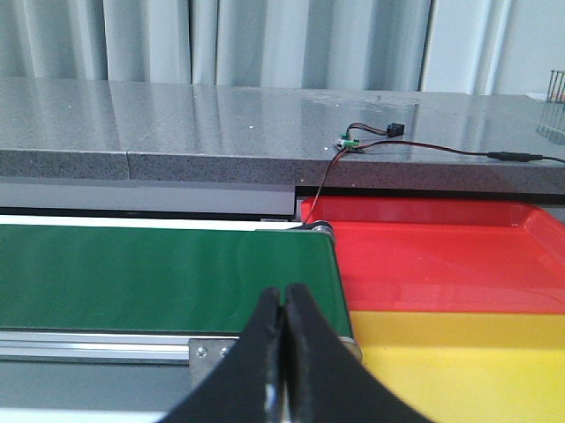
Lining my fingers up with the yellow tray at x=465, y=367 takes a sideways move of 14.6 centimeters to the right.
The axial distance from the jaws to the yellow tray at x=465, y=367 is 18.9 centimeters.
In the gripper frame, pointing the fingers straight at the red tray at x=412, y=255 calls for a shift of 15.3 centimeters to the right and 17.3 centimeters down.
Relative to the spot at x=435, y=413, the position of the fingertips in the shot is higher.
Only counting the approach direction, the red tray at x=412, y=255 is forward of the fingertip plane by 37.0 centimeters.
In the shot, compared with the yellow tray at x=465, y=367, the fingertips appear higher.
